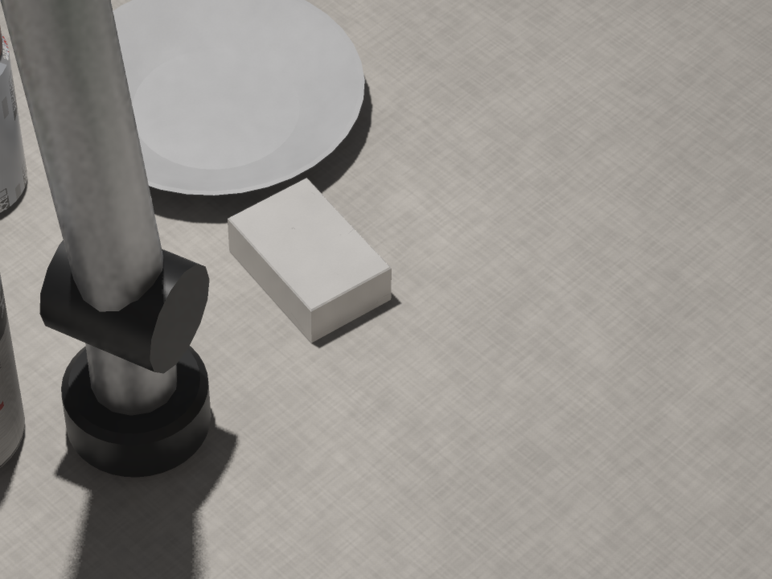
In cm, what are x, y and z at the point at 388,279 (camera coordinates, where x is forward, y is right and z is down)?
(127.6, 0.1, -0.5)

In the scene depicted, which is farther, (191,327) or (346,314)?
(346,314)

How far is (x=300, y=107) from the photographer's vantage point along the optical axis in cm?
137.6

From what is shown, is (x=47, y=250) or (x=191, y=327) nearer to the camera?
(x=191, y=327)

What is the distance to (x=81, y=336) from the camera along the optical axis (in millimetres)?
1152

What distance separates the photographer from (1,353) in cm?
116.0

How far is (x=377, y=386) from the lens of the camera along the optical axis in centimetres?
125.4

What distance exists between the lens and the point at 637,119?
1379mm

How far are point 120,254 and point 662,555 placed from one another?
30.8cm

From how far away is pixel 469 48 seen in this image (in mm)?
1414

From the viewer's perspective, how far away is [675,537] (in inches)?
47.10

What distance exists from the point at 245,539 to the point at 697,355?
25.9 centimetres

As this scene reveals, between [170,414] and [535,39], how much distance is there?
0.360m

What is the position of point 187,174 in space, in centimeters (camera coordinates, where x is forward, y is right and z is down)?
(133.6, -10.9, -6.3)

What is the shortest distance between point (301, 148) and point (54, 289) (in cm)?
24.4

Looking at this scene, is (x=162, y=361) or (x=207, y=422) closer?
(x=162, y=361)

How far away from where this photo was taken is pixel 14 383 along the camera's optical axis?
119.1cm
